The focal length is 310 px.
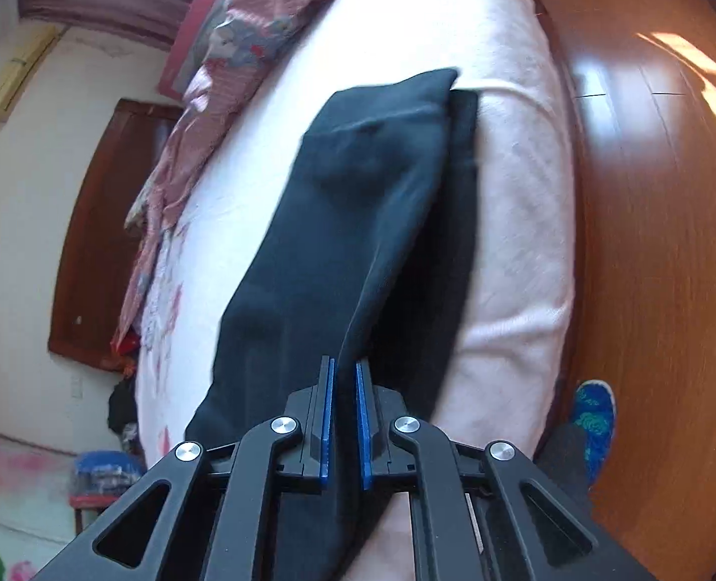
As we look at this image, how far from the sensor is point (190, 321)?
1.413ft

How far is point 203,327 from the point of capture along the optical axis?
36.4 centimetres

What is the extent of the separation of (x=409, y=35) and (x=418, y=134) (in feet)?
0.48

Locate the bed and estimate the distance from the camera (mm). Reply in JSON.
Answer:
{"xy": [510, 237], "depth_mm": 114}

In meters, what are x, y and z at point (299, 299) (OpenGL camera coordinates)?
(-0.034, -0.005, -0.180)

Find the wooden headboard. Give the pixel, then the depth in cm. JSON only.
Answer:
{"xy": [90, 237], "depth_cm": 135.4}

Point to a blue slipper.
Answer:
(594, 416)

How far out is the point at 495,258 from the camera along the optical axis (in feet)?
0.38

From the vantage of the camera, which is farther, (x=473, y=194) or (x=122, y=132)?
(x=122, y=132)

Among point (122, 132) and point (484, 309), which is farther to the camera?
point (122, 132)

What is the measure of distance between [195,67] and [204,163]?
1.06 metres

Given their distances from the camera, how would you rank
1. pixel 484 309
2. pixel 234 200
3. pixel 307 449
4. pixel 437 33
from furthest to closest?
pixel 234 200 → pixel 437 33 → pixel 484 309 → pixel 307 449

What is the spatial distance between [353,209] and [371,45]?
7.89 inches

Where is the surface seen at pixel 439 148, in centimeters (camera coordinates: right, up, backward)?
(3.9, 6.7, -13.2)

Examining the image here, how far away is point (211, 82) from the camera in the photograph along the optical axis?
1.589 ft

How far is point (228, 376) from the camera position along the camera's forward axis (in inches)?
8.71

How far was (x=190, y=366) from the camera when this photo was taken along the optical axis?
1.270 ft

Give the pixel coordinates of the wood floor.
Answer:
(644,207)

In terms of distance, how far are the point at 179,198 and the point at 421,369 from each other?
98.9 cm

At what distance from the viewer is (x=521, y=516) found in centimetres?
4.3

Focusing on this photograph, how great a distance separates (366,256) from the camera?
155 millimetres

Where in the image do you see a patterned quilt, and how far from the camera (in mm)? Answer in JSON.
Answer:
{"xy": [205, 122], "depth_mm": 578}

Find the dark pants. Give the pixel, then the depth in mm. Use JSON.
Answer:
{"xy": [345, 217], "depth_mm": 172}
